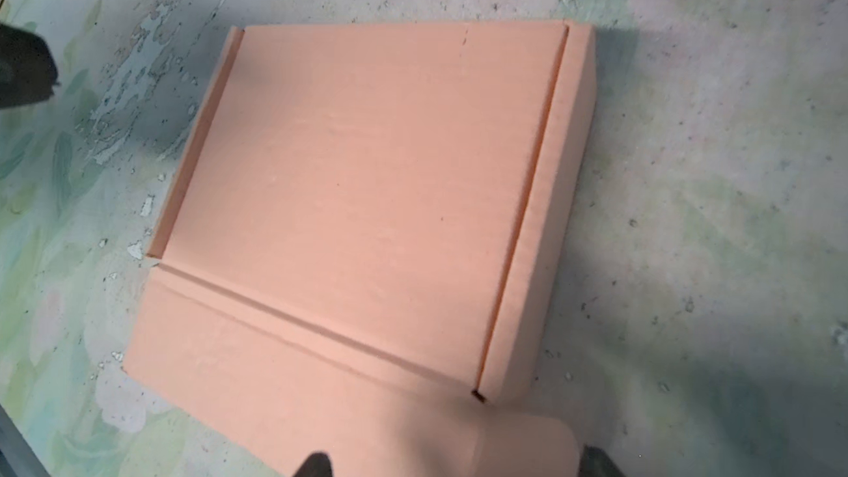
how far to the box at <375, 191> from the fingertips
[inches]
About 3.1 in from the box at <375, 191>.
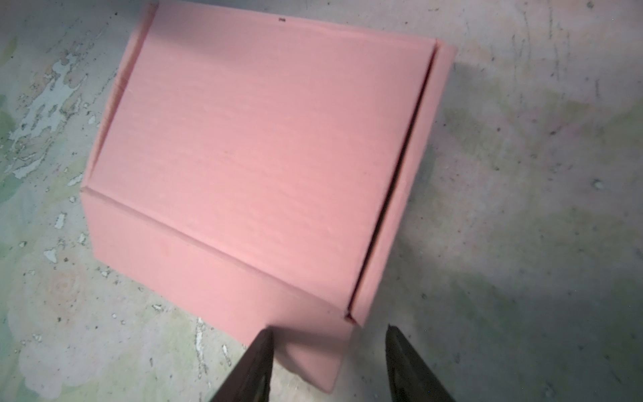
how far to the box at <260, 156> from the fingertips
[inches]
About 3.0 in from the box.
